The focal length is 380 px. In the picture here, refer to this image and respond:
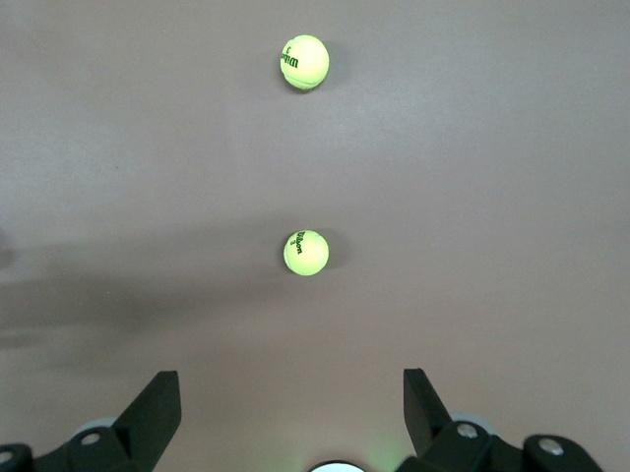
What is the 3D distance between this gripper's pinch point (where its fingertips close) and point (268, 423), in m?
0.598

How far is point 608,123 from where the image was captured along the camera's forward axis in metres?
0.578

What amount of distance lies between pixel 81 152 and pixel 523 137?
0.687 meters

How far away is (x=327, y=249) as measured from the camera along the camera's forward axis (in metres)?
0.582

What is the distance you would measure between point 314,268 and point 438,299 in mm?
226

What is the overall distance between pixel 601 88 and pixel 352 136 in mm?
381

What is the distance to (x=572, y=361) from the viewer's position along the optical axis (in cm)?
66.0

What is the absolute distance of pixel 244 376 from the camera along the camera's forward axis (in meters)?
0.668

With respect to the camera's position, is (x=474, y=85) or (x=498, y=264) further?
(x=498, y=264)

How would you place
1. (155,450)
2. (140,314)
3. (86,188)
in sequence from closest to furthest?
1. (155,450)
2. (86,188)
3. (140,314)

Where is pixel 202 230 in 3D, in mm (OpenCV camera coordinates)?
(-185, -11, 615)

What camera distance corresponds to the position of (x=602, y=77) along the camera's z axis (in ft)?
1.854

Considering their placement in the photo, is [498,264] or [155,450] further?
[498,264]

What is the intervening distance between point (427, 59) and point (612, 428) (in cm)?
72.7

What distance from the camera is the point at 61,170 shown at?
0.595m

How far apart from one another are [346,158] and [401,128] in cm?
9.4

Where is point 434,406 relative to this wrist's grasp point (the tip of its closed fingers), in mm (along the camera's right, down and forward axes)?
(48, -7, -45)

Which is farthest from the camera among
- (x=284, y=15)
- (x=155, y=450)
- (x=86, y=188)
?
(x=86, y=188)

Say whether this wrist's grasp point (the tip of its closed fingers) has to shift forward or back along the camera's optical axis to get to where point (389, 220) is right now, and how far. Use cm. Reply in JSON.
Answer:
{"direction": "forward", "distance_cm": 44.8}

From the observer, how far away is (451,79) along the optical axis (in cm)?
56.7

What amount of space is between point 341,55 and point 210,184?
0.279 metres

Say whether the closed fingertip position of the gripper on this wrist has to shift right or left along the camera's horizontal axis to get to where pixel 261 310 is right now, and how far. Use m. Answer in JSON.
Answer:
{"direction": "left", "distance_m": 0.083}

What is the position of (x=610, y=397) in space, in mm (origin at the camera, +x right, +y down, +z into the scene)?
(524, 286, 674)

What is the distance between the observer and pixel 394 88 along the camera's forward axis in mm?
570

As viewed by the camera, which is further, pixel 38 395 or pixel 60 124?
pixel 38 395

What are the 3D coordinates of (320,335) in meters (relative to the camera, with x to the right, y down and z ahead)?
(0.006, 0.168, 0.652)

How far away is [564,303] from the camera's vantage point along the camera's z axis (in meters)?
0.639
